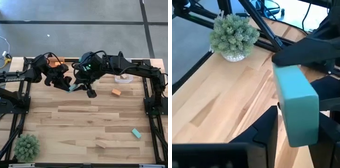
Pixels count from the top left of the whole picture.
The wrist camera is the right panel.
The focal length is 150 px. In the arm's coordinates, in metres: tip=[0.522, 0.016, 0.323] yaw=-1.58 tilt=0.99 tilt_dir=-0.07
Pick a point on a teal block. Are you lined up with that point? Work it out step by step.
Teal block: at (297, 105)
Going straight down, the gripper lands at: (291, 111)
Error right in the image ~ -0.004 m
Error up in the image ~ -0.015 m (measured parallel to the ground, though from here the point appears above the landing spot)
Image right, in the arm's axes = (cos(yaw), sin(yaw)) = (cos(-1.58), sin(-1.58)) = (-0.009, -1.000)
Image up, in the arm's axes = (-sin(yaw), cos(yaw)) = (1.000, -0.009)
Move = error right * image right + error up * image up = -0.004 * (-0.009, -1.000) + (-0.015) * (1.000, -0.009) = (-0.015, 0.004) m
New position = tip + move = (0.522, 0.016) + (-0.015, 0.004) = (0.507, 0.020) m
Distance to move = sqrt((-0.015)**2 + 0.004**2) = 0.016 m
Lined up (within 0.02 m)? 0.016 < 0.02, so yes
